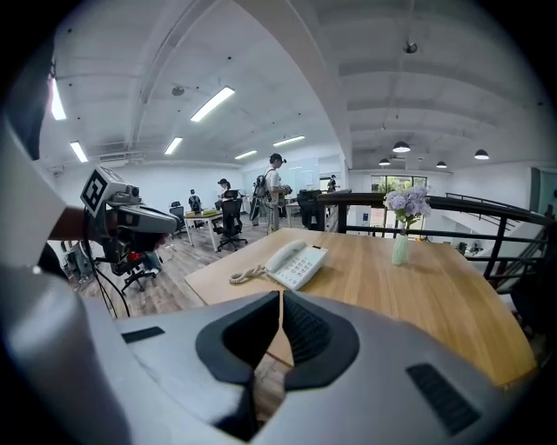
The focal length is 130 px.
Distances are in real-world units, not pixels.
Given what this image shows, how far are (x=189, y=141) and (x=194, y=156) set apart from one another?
89.2 cm

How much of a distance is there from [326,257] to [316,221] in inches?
74.24

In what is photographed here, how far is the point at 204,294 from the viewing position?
1.261 feet

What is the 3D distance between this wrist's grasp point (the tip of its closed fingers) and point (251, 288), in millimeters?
361

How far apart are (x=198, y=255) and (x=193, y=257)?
0.369 feet

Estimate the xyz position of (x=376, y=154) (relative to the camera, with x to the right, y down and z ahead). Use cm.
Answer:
(446.5, -331.9, 490.2)

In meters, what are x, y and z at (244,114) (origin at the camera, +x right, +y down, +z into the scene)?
(-1.096, -3.407, 3.253)

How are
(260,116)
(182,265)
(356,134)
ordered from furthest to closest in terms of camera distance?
1. (356,134)
2. (260,116)
3. (182,265)

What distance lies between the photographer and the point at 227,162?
19.452ft

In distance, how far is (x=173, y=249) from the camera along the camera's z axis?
9.315 ft

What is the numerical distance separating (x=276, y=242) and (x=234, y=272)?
0.335 meters

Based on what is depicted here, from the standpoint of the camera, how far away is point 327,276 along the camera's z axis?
0.441m

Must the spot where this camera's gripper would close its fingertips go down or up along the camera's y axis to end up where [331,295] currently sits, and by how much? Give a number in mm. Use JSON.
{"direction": "down", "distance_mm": 160}

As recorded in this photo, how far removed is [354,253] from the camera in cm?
57.3

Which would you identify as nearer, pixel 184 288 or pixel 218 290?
pixel 218 290

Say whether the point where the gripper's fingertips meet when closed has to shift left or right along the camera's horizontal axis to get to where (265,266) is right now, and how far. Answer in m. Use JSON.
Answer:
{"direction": "left", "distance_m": 0.048}

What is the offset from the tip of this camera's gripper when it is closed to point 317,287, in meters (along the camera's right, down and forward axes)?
(0.125, 0.149, 0.290)

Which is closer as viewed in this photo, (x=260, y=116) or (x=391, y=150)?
(x=260, y=116)

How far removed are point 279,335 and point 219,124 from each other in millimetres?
5261

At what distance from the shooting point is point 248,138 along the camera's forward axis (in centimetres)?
476.6

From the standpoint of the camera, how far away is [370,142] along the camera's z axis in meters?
4.325

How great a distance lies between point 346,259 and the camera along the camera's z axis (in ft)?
1.753

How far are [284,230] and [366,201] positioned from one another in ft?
2.045

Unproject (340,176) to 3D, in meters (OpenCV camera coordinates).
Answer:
(2.358, -1.903, 4.740)

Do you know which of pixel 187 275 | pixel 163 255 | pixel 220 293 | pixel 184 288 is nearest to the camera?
pixel 220 293

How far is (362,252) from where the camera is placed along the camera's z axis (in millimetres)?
571

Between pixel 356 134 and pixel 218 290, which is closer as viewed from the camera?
pixel 218 290
